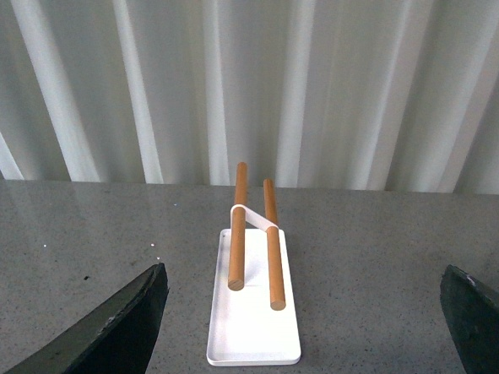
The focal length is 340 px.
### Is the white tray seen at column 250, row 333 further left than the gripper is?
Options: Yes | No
Yes

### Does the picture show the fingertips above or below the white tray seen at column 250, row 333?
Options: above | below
above

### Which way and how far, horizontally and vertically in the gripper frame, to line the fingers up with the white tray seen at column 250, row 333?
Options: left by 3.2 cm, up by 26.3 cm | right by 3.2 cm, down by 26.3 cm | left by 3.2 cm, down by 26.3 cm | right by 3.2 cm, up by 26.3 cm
left by 3.2 cm, down by 26.3 cm

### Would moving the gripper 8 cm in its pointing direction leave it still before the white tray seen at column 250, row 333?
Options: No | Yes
Yes

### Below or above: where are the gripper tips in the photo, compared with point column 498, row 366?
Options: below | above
above

